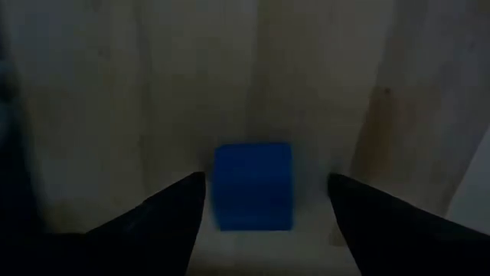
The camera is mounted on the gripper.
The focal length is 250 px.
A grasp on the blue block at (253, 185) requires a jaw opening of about 1.2 inches.
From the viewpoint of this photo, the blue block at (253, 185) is 3.7 inches away.
